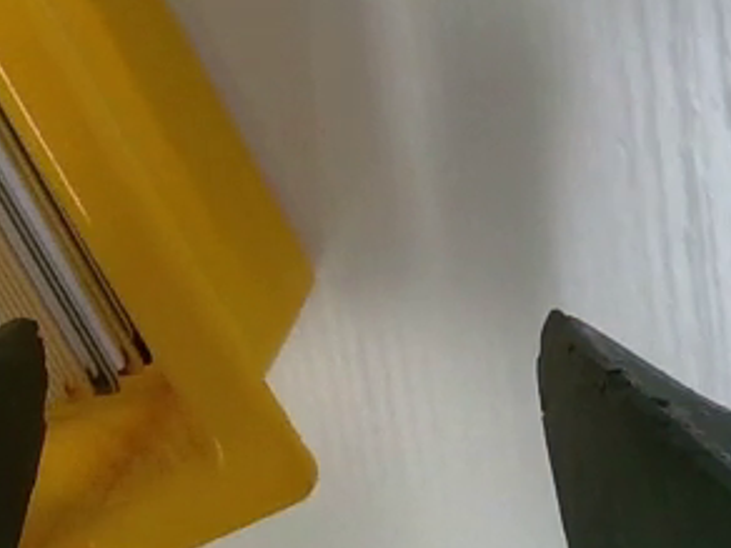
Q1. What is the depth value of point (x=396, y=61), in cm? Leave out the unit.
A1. 18.5

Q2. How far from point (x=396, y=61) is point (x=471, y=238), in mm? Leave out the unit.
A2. 38

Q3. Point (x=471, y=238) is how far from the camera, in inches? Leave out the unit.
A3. 7.6

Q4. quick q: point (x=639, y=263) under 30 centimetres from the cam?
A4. yes

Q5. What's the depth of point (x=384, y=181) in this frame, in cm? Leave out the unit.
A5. 19.2

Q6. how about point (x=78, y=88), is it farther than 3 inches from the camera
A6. yes

